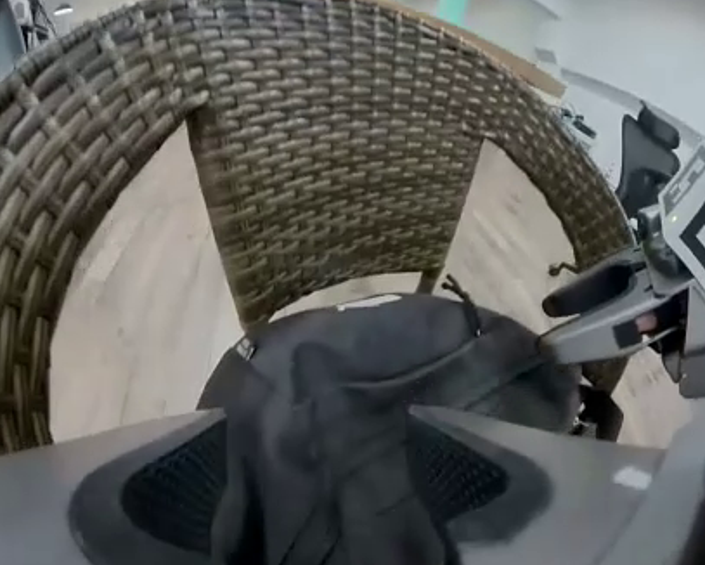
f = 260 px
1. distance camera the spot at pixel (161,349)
About 23.9 inches.
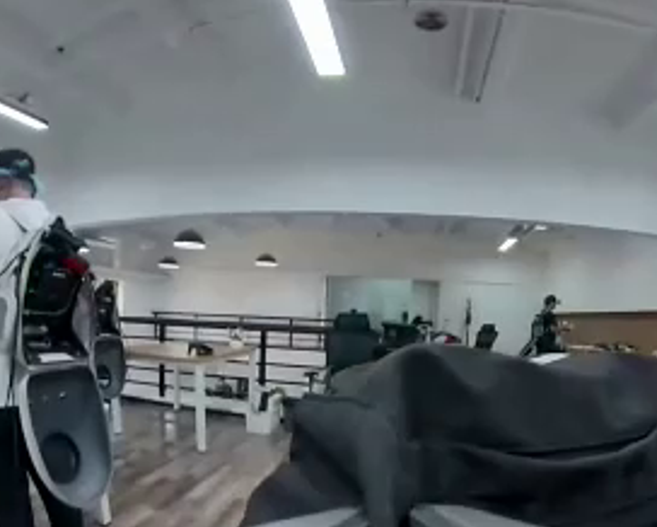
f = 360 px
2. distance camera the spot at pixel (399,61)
About 133.1 inches.
